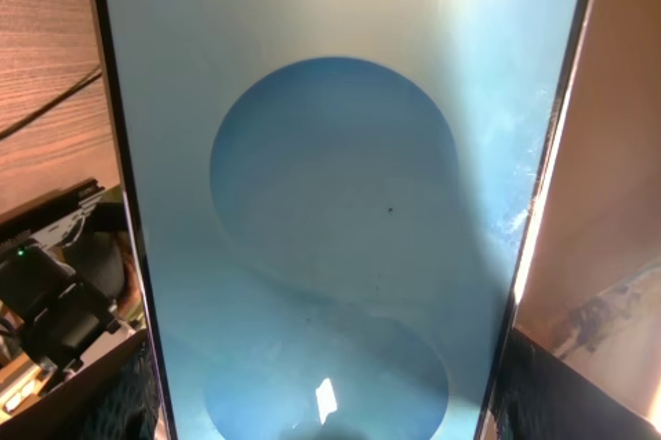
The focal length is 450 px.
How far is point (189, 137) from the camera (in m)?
0.075
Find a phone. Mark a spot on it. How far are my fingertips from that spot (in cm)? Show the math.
Where the fingertips would meet: pixel (322, 351), depth ≈ 9.5 cm
Phone: pixel (340, 73), depth ≈ 7.1 cm
Ahead = object depth - fingertip depth = 7.1 - 9.5 = -2.4 cm
Right of the fingertips ≈ 0.3 cm
Down from the fingertips ≈ -5.3 cm
Total distance = √(ahead² + right² + down²) = √((-2.4)² + 0.3² + (-5.3)²) = 5.8 cm
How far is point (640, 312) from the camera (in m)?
2.121
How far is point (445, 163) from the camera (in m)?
0.076
